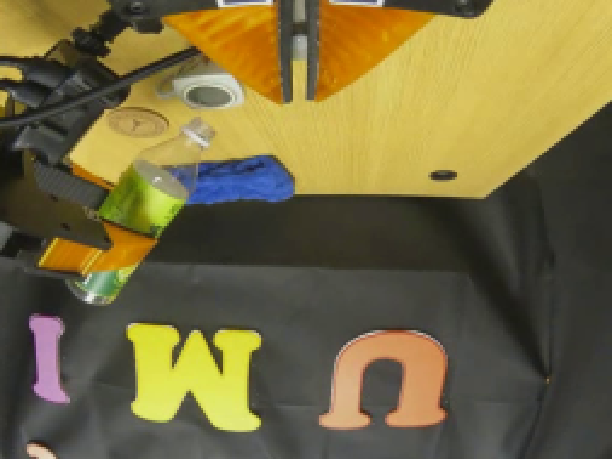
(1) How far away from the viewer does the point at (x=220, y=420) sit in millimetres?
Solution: 700 mm.
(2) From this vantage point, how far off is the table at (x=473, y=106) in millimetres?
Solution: 344 mm.
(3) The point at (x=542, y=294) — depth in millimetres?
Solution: 678 mm.
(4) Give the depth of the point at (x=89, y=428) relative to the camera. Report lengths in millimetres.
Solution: 688 mm.
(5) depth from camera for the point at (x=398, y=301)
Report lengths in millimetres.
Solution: 716 mm.
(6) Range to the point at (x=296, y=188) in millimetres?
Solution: 711 mm.
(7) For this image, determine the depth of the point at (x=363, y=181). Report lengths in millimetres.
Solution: 658 mm.
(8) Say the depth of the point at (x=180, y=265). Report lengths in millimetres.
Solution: 732 mm.
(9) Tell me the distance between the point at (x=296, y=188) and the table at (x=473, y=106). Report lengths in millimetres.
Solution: 430 mm.
